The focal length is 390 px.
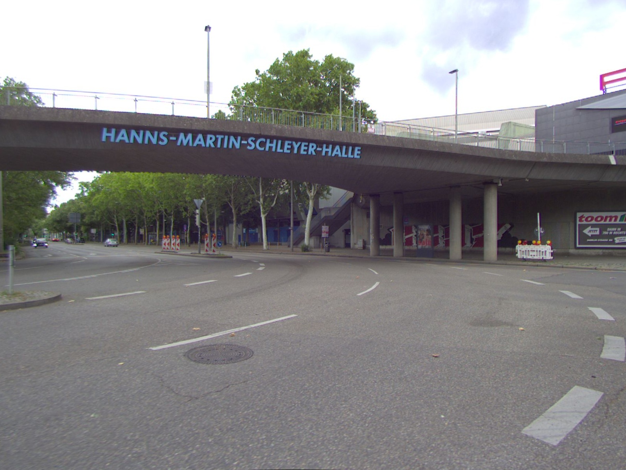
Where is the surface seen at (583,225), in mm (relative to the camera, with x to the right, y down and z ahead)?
(20826, -719, 30536)

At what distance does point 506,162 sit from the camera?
2451cm

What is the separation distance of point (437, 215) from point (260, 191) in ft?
70.4

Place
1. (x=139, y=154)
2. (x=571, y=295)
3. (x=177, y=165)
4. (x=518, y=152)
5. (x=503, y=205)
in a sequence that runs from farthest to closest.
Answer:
(x=503, y=205), (x=518, y=152), (x=177, y=165), (x=139, y=154), (x=571, y=295)

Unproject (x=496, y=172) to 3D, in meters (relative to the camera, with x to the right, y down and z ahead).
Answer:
(11.62, -3.83, 24.99)

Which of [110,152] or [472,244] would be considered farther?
[472,244]

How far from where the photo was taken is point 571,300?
9.28 meters

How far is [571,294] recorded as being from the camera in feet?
34.1

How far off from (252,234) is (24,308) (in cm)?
6749

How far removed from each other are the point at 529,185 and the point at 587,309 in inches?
1005

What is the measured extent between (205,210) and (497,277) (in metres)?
49.4

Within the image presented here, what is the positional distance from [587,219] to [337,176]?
65.3 feet

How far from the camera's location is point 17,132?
15582 mm

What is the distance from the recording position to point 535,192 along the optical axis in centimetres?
3244

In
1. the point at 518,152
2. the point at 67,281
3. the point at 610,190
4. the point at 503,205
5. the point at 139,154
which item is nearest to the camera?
the point at 67,281

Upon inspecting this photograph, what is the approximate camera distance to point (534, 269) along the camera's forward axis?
17.9 meters

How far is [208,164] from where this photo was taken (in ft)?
73.7

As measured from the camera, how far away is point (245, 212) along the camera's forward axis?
60817 millimetres

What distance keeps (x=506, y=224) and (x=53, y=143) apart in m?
33.4

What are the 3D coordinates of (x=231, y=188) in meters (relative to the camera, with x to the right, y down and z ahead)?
(-11.45, -6.15, 53.33)

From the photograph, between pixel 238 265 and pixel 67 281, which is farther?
pixel 238 265

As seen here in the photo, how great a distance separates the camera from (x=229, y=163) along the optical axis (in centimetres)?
2203

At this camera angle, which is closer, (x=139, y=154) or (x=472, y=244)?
(x=139, y=154)
